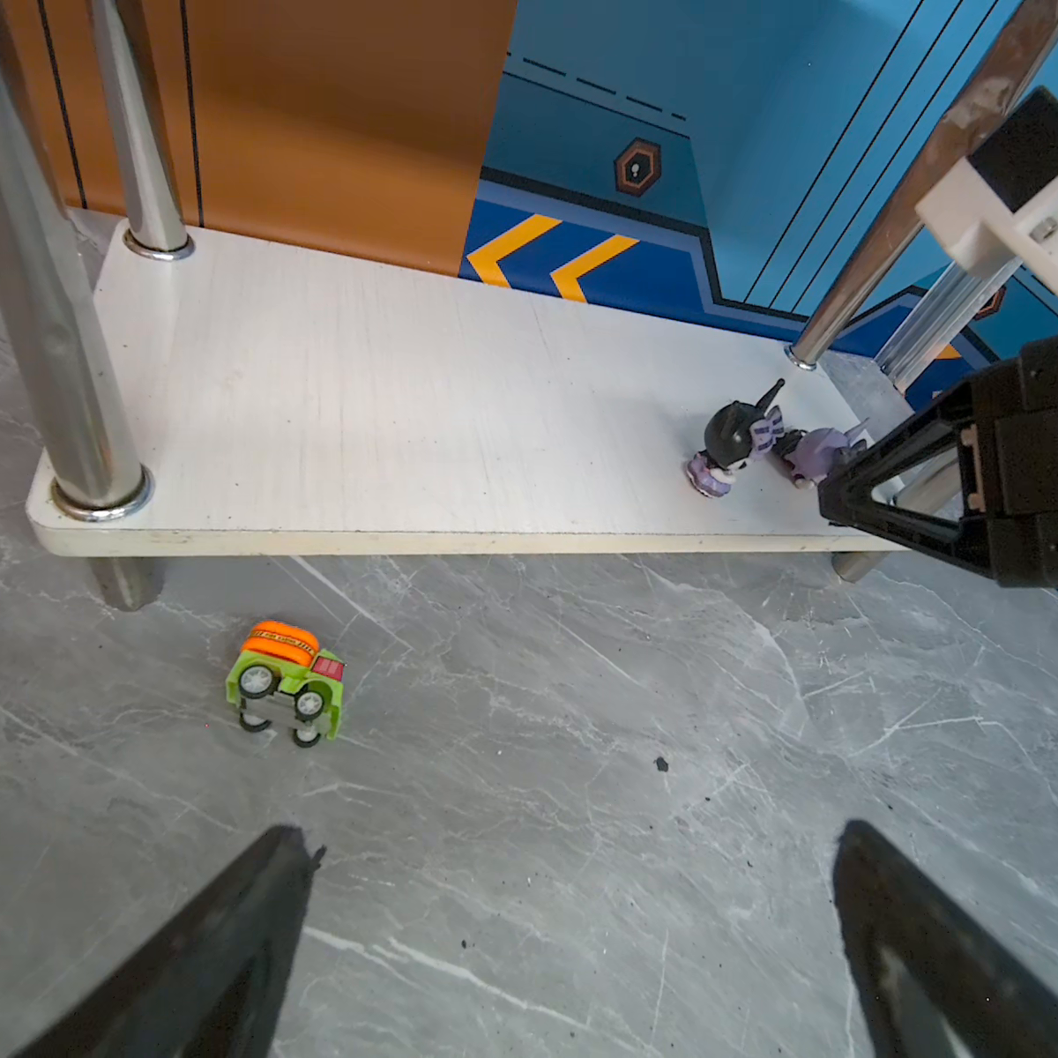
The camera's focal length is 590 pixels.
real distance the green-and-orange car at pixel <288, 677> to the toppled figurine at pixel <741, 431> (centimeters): 24.2
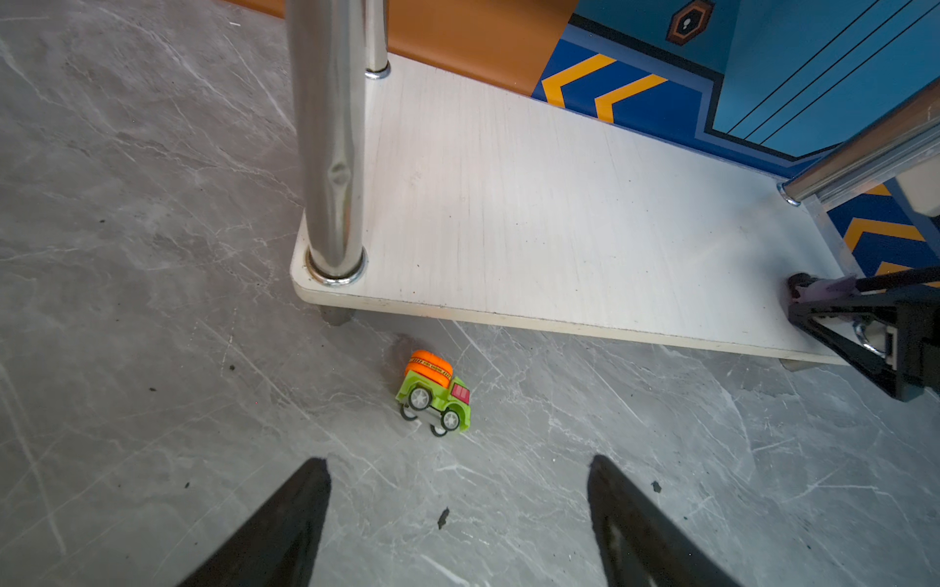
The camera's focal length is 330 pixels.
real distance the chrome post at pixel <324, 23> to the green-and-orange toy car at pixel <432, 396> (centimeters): 17.3
